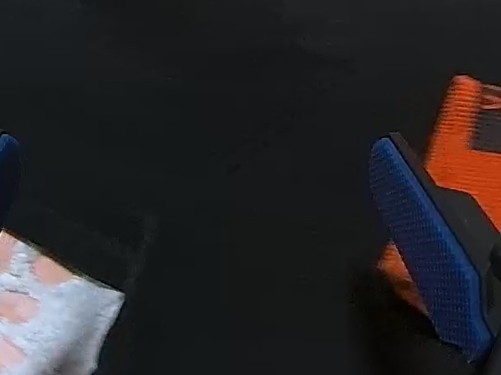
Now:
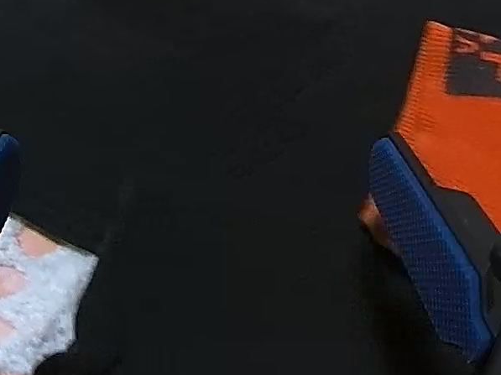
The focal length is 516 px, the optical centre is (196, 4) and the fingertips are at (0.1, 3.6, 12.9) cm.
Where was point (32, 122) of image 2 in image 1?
[41, 132]
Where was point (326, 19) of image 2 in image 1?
[355, 65]
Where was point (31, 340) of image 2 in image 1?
[44, 369]
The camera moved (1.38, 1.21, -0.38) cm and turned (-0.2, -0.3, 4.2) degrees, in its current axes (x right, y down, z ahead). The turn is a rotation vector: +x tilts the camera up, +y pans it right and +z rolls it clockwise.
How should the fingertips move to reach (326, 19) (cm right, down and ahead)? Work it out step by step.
Same point in image 1: (355, 65)
Lens distortion: too large to triangulate
Depth by eye ~ 19.2 cm
Right of the camera ~ 5.0 cm
Down from the camera ~ 0.6 cm
From the fingertips = (right, down, depth) - fingertips = (5.0, 0.6, 19.2) - (0.1, 3.6, 12.9) = (4.9, -3.0, 6.3) cm
Would closing now pinch that exact spot? no
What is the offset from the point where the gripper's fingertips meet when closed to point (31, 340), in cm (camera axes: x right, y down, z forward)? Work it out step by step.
Same point in image 1: (44, 369)
Lens distortion: too large to triangulate
Depth by eye ~ 13.6 cm
Right of the camera ~ -5.4 cm
Down from the camera ~ 11.0 cm
From the fingertips = (right, down, depth) - fingertips = (-5.4, 11.0, 13.6) - (0.1, 3.6, 12.9) = (-5.5, 7.4, 0.7) cm
Would closing now pinch that exact spot? no
